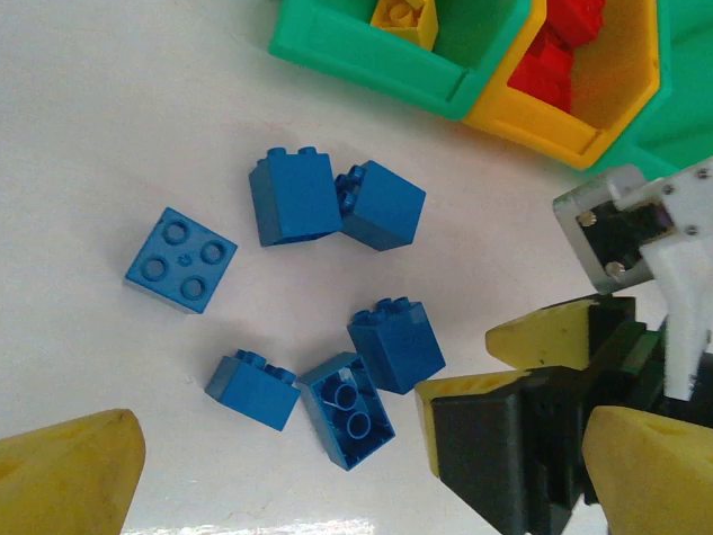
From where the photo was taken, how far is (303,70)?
249mm

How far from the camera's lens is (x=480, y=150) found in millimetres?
311

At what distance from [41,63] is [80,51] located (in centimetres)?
1.7

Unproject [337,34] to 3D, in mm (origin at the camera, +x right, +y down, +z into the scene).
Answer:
(-9, -113, 214)

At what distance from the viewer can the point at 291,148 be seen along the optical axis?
240 millimetres

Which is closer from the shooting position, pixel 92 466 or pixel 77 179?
pixel 92 466

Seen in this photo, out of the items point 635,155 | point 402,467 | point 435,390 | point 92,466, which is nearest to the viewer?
point 92,466

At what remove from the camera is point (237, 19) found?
232mm

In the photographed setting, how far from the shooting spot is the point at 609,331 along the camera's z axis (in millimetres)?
212

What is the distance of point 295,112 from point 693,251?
193 mm

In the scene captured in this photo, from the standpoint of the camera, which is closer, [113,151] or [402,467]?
[113,151]

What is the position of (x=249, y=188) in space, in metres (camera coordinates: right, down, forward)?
(-0.055, -0.040, 0.227)

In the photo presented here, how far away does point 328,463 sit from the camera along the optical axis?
0.233m

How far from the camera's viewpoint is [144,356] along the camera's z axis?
0.642 feet

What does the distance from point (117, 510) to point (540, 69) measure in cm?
34.2

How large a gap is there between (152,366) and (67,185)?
8.7 centimetres

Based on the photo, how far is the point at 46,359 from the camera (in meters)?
0.178

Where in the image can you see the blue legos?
(398,346)
